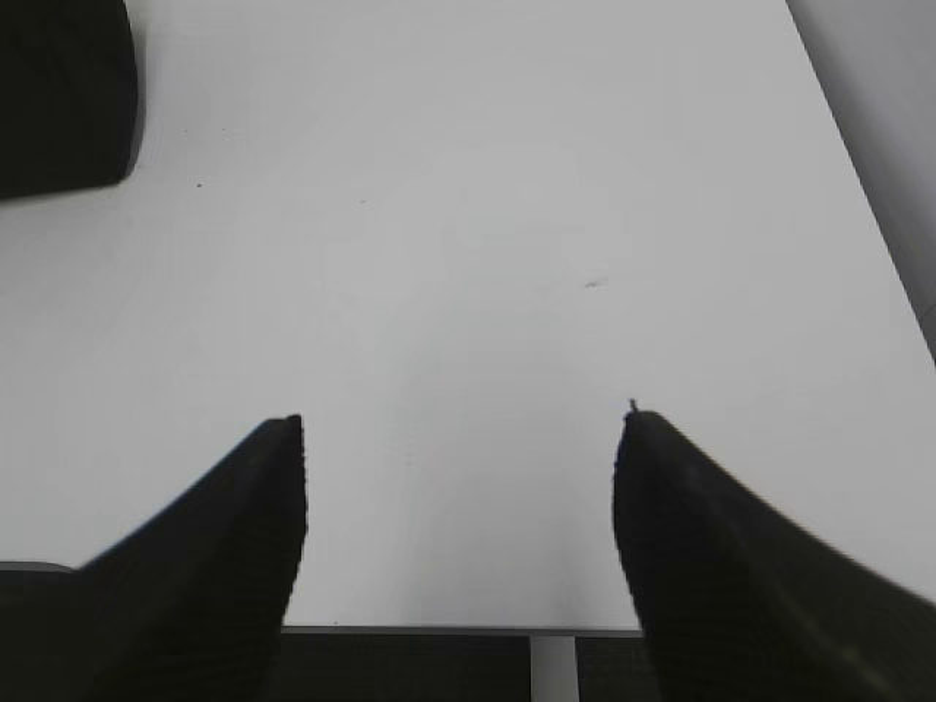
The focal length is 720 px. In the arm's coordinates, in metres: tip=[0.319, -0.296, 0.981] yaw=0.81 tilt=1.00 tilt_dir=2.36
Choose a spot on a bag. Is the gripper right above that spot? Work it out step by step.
Bag: pixel (59, 88)
Where the gripper would land: (446, 653)
Gap right in the picture ≈ -0.200 m
Gap up in the picture ≈ 0.267 m
Picture right, in the arm's axes = (cos(yaw), sin(yaw)) = (cos(0.81), sin(0.81)) = (0.689, 0.724)
Picture up, in the arm's axes = (-sin(yaw), cos(yaw)) = (-0.724, 0.689)
Move = gap right · picture right + gap up · picture up = -0.200 · (0.689, 0.724) + 0.267 · (-0.724, 0.689) = (-0.331, 0.039) m
Goal = tip + move = (0.319, -0.296) + (-0.331, 0.039) = (-0.012, -0.257) m
Length of the move = √((-0.331)² + 0.039²) = 0.333 m
Lined up (within 0.02 m)? 0.333 ≥ 0.02, so no
